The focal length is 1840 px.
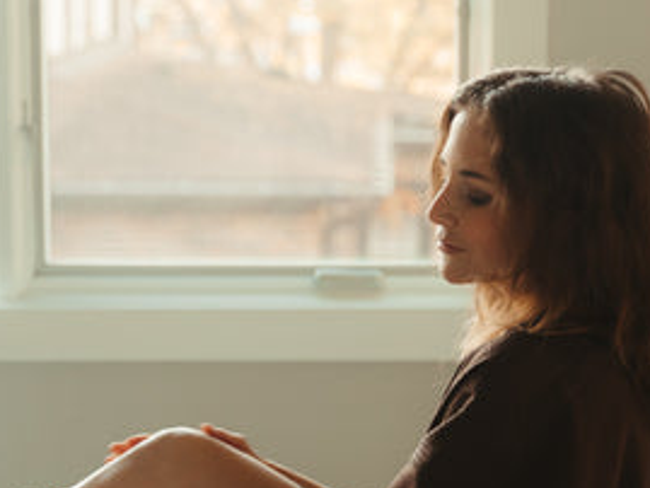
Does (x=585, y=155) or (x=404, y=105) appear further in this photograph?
(x=404, y=105)

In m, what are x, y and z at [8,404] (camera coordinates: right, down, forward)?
(-0.57, 0.29, 3.26)

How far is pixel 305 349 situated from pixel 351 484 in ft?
0.87

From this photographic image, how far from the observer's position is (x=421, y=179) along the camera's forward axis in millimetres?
3383

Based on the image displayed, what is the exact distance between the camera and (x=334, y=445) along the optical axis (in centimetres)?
329

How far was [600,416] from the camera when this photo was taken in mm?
1786

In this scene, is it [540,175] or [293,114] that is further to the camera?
[293,114]

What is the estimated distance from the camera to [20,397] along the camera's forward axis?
128 inches

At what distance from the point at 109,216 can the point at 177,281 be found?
0.17 meters

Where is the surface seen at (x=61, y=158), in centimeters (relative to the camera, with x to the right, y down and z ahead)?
(-48, -16, 333)

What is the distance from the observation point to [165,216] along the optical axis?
336 centimetres

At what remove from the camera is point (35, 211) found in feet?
10.8

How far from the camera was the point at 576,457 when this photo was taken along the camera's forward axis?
176cm

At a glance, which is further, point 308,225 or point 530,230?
point 308,225

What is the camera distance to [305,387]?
3279 millimetres

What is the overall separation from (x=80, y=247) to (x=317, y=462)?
1.90 feet

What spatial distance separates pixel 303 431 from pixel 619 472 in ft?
5.01

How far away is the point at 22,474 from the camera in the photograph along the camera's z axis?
10.8ft

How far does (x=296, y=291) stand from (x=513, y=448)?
161cm

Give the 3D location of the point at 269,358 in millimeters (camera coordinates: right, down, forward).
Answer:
(-98, 202, 3236)

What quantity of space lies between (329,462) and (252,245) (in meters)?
0.42
